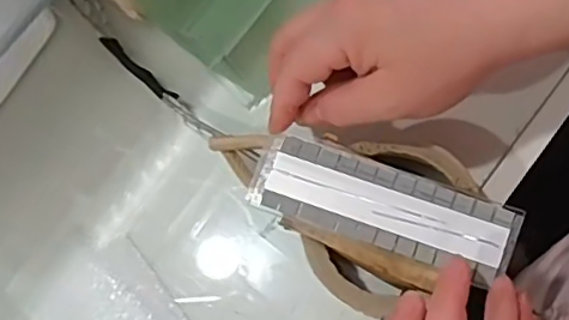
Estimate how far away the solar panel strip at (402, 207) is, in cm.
35.0
